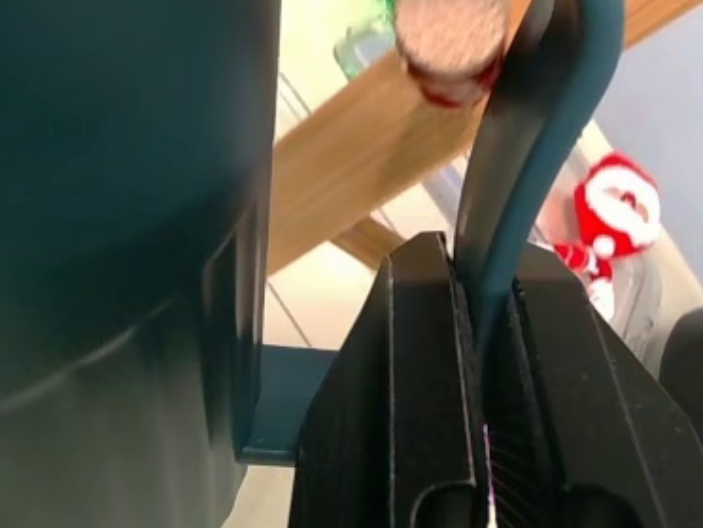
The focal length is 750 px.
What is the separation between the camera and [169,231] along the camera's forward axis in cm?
7.0

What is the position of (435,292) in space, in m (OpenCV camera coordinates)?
(0.009, 0.003, 0.077)

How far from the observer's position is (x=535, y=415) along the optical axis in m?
0.066

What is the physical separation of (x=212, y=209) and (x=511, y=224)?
2.9 cm

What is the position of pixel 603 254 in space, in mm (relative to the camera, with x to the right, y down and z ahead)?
(132, -5, 390)

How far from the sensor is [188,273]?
2.98 inches

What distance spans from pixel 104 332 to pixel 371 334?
2.5 cm

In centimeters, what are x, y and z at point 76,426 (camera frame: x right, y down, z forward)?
(-2.8, 1.6, 7.7)

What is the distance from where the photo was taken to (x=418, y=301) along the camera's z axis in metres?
0.075

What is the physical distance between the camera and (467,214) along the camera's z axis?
81mm

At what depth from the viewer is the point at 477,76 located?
0.252 feet

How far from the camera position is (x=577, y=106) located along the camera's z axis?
63 millimetres

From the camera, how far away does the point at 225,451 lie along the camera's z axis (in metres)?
0.108

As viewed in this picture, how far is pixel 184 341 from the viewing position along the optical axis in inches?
3.21

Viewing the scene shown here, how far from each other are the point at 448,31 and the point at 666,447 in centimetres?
4.4

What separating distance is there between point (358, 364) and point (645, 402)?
2.6 cm
